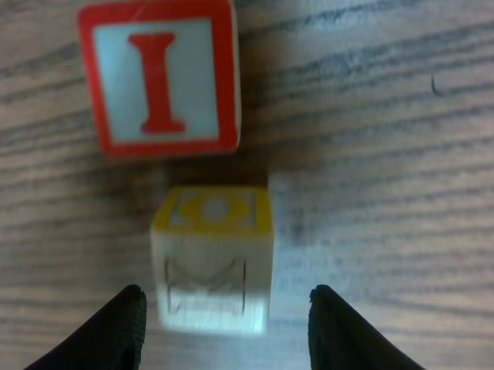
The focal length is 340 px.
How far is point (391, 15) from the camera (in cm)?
8.4
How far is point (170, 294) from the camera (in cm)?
8.5
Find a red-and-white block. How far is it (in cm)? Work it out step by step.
Location: (157, 42)
Endpoints: (88, 81), (237, 73)
Span in pixels = sqrt((237 - 88)^2 + (81 - 73)^2) = 149 px
True span: about 3.0 cm
Distance from the camera = focal length * true span / span in pixels = 340 * 3.0 / 149 = 6.8 cm
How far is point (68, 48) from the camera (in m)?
0.09
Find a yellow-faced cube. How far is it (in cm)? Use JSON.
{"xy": [213, 230], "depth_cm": 8.0}
